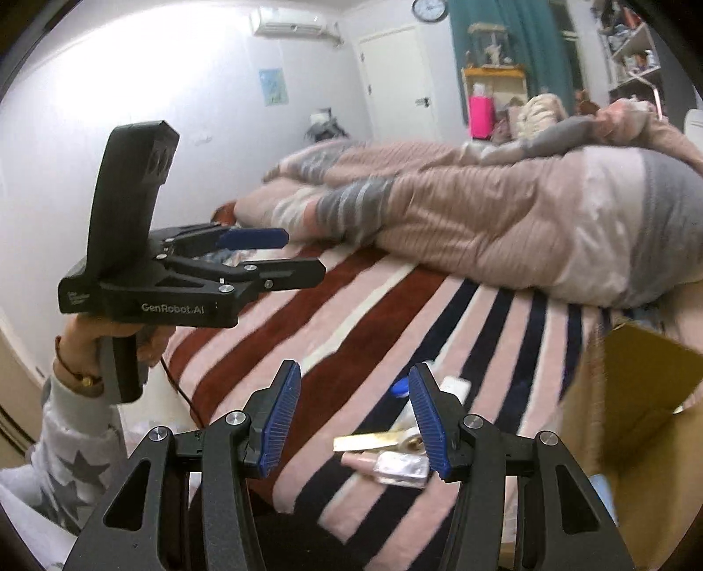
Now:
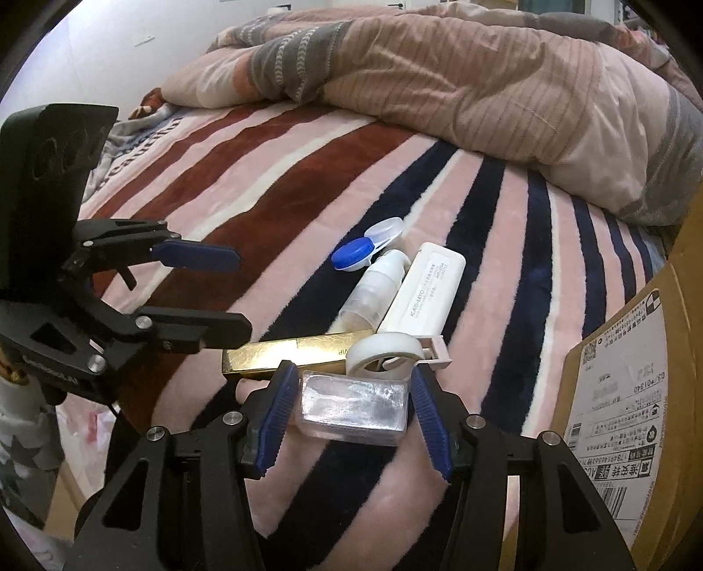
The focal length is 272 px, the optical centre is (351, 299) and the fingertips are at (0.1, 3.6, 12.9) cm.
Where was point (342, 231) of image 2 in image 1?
[397, 369]
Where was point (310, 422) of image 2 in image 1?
[379, 473]
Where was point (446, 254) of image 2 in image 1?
[458, 382]
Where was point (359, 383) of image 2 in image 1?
[403, 454]
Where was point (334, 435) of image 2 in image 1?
[388, 480]
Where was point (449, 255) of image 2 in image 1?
[460, 382]
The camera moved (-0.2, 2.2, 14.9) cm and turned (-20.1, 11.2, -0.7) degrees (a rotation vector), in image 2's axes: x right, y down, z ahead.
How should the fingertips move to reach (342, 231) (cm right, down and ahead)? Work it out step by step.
In image 1: (397, 369)
Lens distortion: too large to triangulate
Estimated depth ≈ 21.1 cm
Right of the camera ≈ -0.7 cm
Down from the camera ≈ -5.5 cm
From the fingertips = (right, down, depth) − fingertips = (-0.7, -5.5, 21.1) − (0.1, 3.6, 12.9) = (-0.8, -9.1, 8.2) cm
Is that point where the fingertips would close? no
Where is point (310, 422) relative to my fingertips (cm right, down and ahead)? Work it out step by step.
In image 1: (379, 473)
Lens distortion: too large to triangulate
Estimated depth ≈ 11.4 cm
Right of the camera ≈ -1.8 cm
Down from the camera ≈ 5.6 cm
From the fingertips = (right, down, depth) − fingertips = (-1.8, 5.6, 11.4) − (0.1, 3.6, 12.9) = (-1.9, 2.0, -1.5) cm
Is that point where the fingertips would close? maybe
